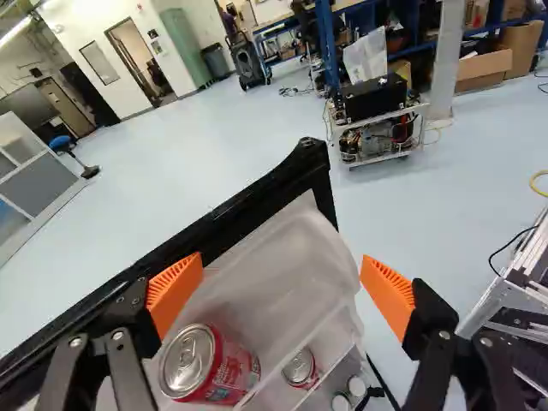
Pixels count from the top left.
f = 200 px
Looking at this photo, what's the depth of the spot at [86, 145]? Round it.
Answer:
Approx. 233 inches.
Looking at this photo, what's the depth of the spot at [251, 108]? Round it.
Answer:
Approx. 133 inches.
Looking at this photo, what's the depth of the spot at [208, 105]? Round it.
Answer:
Approx. 178 inches.
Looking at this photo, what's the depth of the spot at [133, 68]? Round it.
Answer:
Approx. 240 inches.
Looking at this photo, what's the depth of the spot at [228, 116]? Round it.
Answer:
Approx. 135 inches.
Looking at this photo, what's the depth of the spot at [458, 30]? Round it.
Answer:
Approx. 48 inches.
